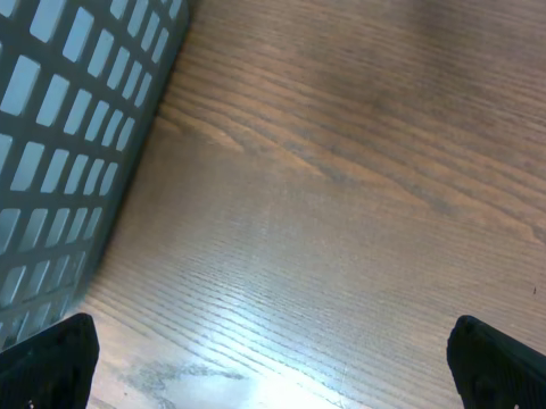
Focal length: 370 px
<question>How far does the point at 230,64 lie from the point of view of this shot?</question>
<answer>13.0 inches</answer>
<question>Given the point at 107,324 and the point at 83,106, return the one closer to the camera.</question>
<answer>the point at 83,106</answer>
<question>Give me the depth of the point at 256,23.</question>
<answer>12.9 inches</answer>
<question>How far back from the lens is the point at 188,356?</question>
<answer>12.7 inches</answer>
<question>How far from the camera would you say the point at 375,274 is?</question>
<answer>12.0 inches</answer>
